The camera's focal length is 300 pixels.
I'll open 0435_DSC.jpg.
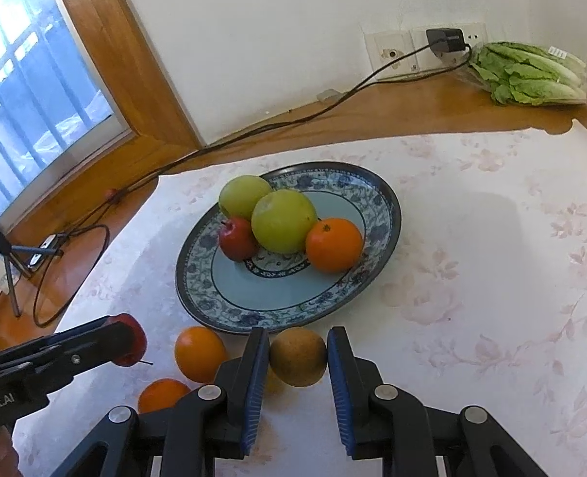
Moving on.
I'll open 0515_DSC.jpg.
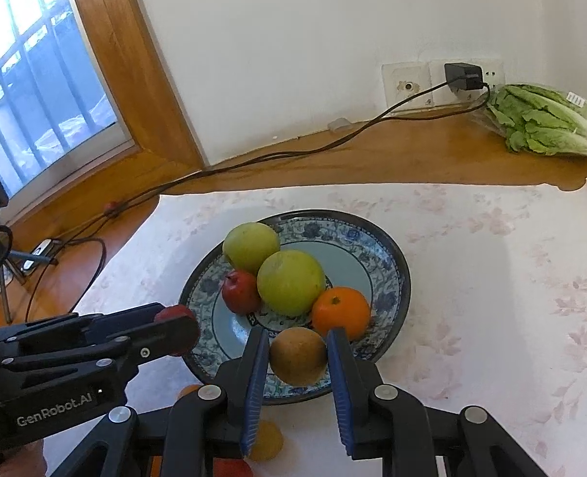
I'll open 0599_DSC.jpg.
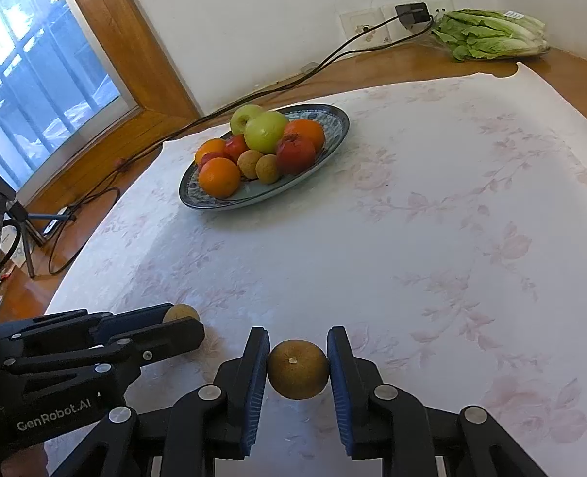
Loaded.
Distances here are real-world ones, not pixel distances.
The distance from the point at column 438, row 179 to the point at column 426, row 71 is 11 in.
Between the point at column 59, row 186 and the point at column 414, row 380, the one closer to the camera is the point at column 414, row 380.
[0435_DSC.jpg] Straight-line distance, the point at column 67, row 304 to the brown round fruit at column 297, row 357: 14 in.
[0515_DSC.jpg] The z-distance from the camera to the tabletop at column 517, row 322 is 6 in.
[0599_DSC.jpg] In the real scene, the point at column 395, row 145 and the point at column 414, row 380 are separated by 8 in, point to point.
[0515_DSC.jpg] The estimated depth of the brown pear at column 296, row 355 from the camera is 5 in.
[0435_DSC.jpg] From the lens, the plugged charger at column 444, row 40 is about 14 in away.
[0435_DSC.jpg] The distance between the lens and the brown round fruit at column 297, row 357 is 4 in.
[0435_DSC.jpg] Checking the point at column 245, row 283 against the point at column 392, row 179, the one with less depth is the point at column 245, row 283.
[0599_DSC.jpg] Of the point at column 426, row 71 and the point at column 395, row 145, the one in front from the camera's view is the point at column 395, row 145.
